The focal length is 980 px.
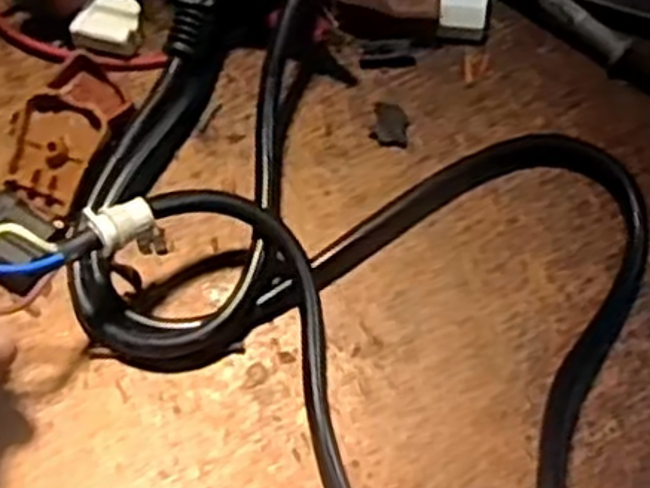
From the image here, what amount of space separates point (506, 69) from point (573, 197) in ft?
0.20

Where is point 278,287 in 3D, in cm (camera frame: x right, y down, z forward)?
(-1.6, 1.6, 34.7)

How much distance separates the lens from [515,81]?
0.39 m

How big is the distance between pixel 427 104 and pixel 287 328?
0.10m

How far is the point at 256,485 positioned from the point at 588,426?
0.11 m

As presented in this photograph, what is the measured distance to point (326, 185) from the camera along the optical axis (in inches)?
14.43

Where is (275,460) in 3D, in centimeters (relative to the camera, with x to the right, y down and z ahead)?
(-1.6, 7.3, 32.4)

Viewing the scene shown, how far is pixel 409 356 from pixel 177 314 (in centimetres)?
8.3

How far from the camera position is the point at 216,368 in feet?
1.11

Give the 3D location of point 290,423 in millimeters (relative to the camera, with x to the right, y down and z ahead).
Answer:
(-11, 61, 329)

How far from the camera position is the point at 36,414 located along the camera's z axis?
330mm

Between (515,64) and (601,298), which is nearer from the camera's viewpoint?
(601,298)

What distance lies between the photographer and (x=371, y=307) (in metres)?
0.35

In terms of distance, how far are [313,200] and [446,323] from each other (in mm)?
69

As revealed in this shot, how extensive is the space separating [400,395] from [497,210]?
3.18 inches

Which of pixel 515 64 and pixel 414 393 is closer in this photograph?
pixel 414 393

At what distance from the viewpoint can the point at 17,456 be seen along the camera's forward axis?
32.3cm

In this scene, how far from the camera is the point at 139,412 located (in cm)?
33.2

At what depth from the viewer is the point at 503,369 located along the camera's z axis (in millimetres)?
336

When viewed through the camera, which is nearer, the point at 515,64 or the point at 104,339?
the point at 104,339

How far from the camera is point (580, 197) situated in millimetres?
365
